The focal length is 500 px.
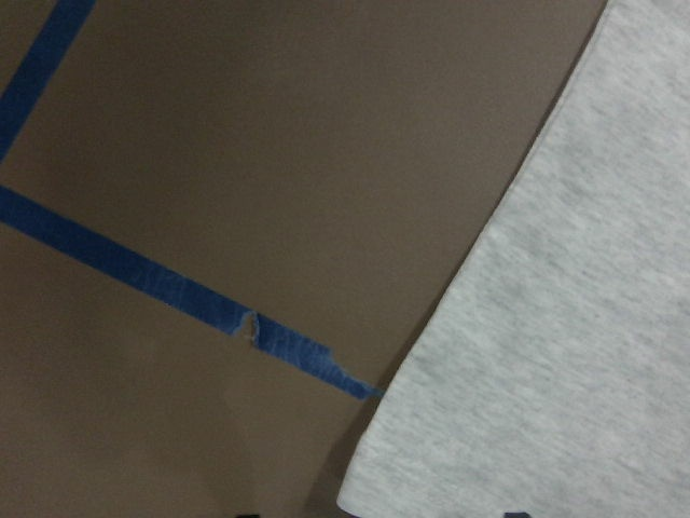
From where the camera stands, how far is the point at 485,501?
164 mm

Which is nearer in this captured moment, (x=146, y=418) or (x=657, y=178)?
(x=146, y=418)

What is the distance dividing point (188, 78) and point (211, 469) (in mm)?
125

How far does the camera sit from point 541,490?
0.17 meters

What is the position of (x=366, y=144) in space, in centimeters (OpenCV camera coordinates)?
(0.7, -3.9, 16.7)

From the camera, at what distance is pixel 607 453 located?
16.9 cm

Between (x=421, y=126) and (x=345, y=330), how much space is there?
0.238 ft

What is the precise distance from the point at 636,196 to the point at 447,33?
87 millimetres

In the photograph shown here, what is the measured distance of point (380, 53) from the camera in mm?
168

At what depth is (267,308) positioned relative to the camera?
0.529 ft

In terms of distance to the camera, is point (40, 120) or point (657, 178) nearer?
point (40, 120)

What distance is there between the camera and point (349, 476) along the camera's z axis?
0.16 metres

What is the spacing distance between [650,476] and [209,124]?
189mm

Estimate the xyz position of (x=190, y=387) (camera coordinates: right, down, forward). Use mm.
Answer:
(-49, 40, 157)

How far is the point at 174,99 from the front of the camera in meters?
0.16

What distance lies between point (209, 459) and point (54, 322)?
0.210 ft

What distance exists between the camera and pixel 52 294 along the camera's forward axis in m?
0.15

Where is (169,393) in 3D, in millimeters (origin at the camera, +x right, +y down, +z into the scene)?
(-55, 41, 157)

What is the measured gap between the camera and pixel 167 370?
6.18 inches

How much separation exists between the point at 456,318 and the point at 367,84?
8.3 cm
